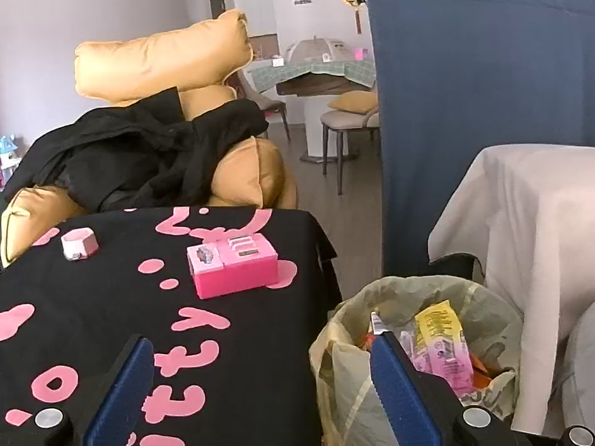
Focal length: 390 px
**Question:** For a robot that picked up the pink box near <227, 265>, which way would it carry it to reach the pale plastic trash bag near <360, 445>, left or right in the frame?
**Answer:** right

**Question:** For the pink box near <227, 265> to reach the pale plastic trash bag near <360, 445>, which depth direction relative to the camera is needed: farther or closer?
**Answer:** closer

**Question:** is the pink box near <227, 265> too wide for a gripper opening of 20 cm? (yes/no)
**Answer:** No

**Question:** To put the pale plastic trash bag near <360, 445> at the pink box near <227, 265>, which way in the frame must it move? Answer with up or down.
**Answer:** up

